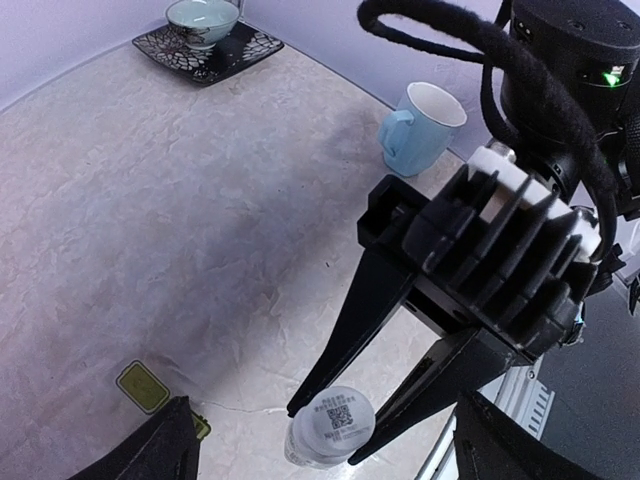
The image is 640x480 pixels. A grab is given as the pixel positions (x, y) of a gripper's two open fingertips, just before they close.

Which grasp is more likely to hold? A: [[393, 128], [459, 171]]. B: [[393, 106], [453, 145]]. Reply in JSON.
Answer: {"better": "B", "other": "slips"}

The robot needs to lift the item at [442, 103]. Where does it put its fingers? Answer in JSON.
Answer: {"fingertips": [[393, 107], [453, 145]]}

